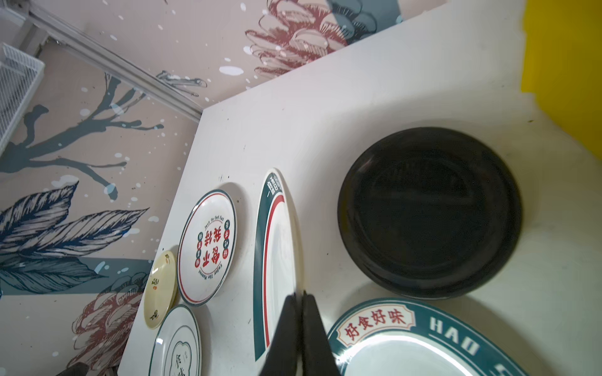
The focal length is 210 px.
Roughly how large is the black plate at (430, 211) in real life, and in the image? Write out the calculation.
Actual span ≈ 14.3 cm
Edge pixels: (429, 127), (429, 299)
Apparent span = 299 - 127 = 172 px
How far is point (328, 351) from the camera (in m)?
0.06
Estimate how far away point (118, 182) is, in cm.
57.7
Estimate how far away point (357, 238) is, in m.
0.22
